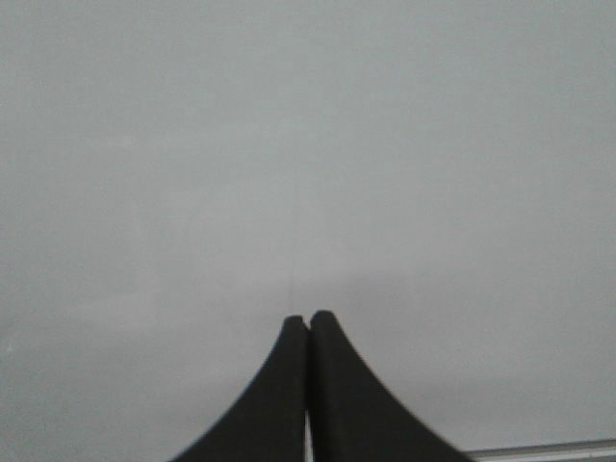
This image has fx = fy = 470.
**Question:** Find the depth of the board at <289, 144>. Use inches. Answer in a sentence.
**Answer:** The camera is 9.5 in from the board at <289, 144>.

**Question:** What is the distance between the rail at <550, 449> and the point at <331, 53>, measured point to point, in inches? Answer in a sentence.
**Answer:** The distance is about 10.7 in.

**Question:** What's the distance from my viewpoint to the scale at <215, 175>, in inches? Answer in a sentence.
**Answer:** I'd need a view that shows the scale, and this one doesn't.

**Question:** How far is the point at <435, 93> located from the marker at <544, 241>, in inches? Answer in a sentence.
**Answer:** This image doesn't seem to have a marker in it.

